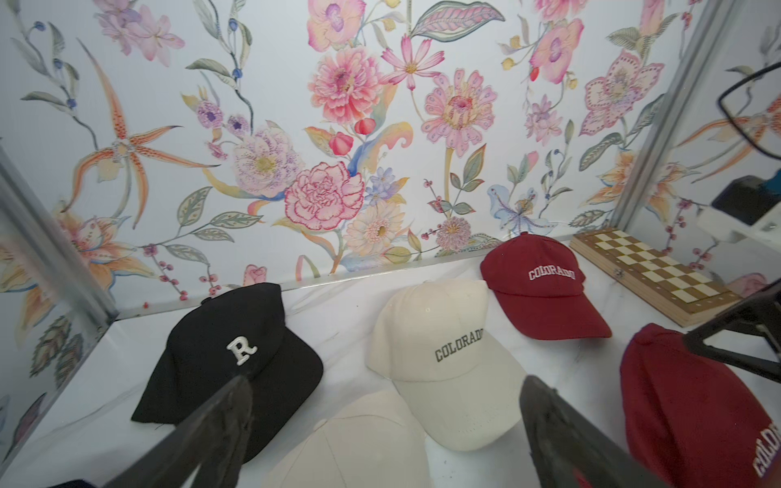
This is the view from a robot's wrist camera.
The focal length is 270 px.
[request] If the image were flipped left-to-right, on which side of the back black cap at (232, 338) would the cream fabric cap at (457, 377) be, left or right?
[reply] left
[request] If the cream fabric cap at (457, 377) drifted to the right in the image and the back black cap at (232, 338) didn't move, would the two get closer horizontally?
[reply] no
